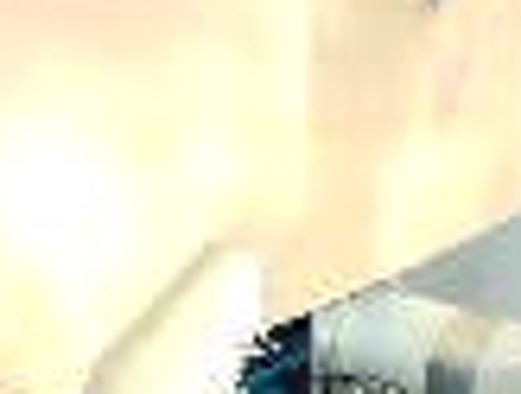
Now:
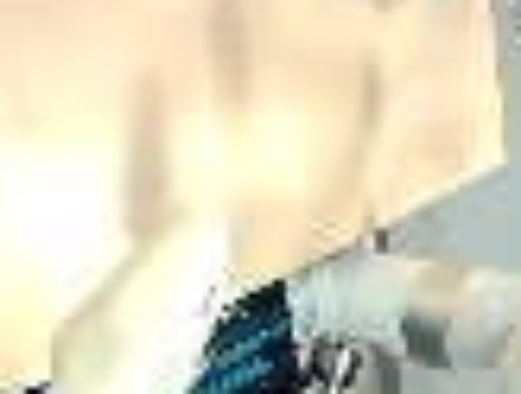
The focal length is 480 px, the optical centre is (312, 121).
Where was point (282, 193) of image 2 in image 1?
[313, 222]
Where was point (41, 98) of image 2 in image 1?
[82, 102]
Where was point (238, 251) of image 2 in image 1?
[271, 283]
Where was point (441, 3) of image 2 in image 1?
[486, 46]
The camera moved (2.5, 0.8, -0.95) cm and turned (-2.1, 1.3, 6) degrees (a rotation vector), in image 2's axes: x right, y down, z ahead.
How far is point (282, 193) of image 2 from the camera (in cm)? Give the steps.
Same point in image 1: (313, 222)
Lens distortion: small
With the camera's turn undone = (313, 222) rotated by (2.1, -1.3, -6) degrees = (312, 204)
Disparity in x = 312 - 282 = 30 px
Pixels from centre = 312 - 312 = 0 px
Depth = (focal length × move right - pixels from centre × move ahead) / disparity = (480 × 2.5 - 0 × (-0.95)) / 30 = (1200 - 0) / 30 = 1200 / 30 = 40.0 cm
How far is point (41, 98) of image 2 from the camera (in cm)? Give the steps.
Same point in image 1: (82, 102)
Lens distortion: too large to triangulate
Estimated depth ≈ 26.7 cm
